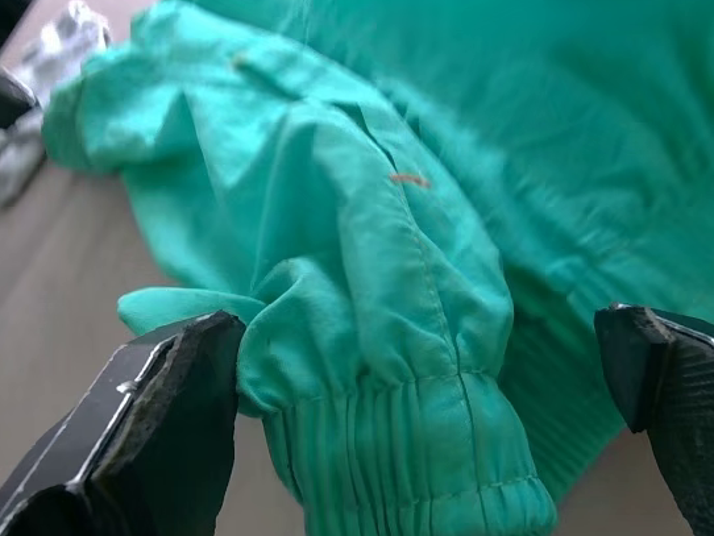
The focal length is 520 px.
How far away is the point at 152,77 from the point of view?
0.215m

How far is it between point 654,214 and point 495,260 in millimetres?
32

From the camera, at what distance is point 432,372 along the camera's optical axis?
0.082 m

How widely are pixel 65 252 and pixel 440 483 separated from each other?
222 mm

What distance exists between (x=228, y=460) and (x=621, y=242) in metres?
0.081

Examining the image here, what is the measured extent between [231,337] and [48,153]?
25.0 centimetres

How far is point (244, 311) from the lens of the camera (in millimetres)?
107

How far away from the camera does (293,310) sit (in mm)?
94

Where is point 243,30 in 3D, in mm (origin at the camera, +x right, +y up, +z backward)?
(-45, 94, -205)

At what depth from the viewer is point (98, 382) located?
0.230 feet

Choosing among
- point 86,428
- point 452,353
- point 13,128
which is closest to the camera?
point 86,428

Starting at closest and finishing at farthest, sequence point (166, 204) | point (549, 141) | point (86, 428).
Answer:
1. point (86, 428)
2. point (549, 141)
3. point (166, 204)

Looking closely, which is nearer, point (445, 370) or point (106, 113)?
point (445, 370)

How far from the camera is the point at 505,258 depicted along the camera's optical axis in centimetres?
10.6

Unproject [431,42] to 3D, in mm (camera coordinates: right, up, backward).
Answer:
(21, 65, -147)

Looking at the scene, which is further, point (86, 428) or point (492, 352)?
point (492, 352)

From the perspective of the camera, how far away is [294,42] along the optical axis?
18.5cm

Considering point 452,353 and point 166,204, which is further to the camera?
point 166,204

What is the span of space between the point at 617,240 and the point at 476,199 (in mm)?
31

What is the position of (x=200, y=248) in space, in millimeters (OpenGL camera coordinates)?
(-50, 6, -169)

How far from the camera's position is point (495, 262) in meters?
0.098

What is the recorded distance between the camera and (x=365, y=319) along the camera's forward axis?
86mm

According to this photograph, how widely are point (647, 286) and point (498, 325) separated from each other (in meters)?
0.032
